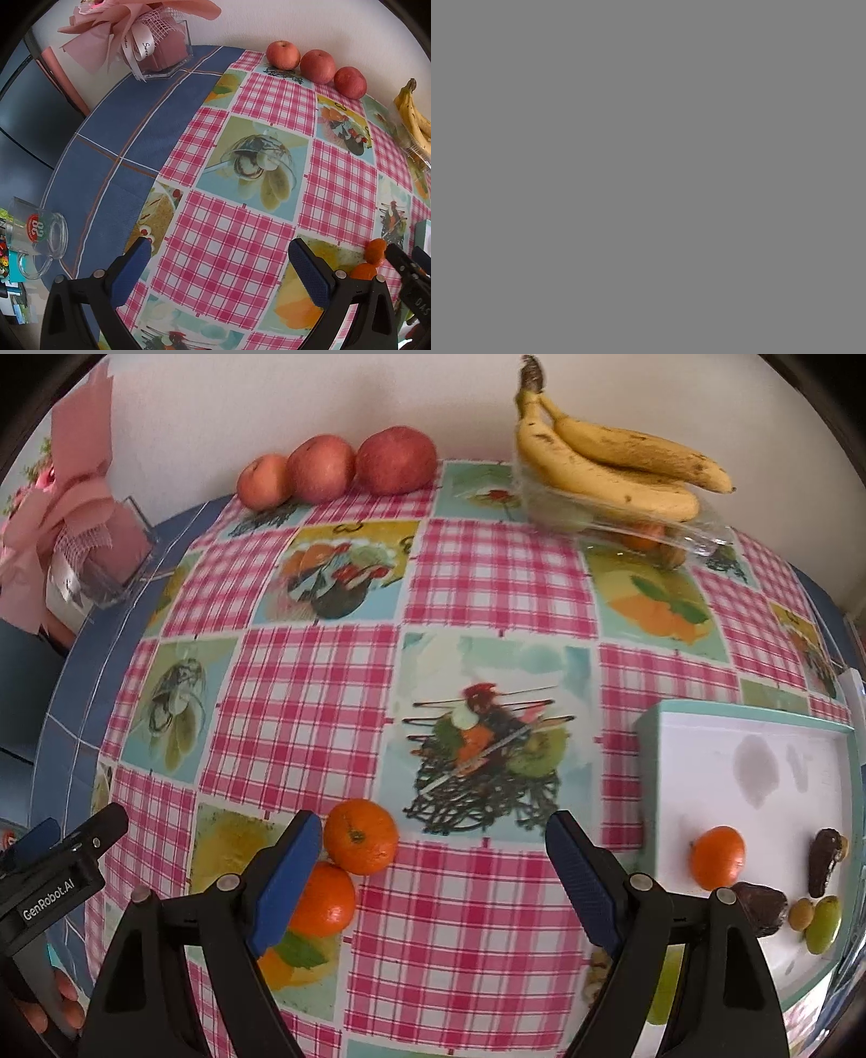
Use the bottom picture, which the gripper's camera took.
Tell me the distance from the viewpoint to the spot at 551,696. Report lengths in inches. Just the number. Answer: 7.1
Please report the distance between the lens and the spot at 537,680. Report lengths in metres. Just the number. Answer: 0.184
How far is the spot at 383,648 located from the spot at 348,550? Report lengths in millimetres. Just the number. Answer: 107
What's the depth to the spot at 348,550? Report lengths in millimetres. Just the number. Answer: 235
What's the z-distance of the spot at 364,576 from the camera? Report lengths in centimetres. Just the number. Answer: 22.2
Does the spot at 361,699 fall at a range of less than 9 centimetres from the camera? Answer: no
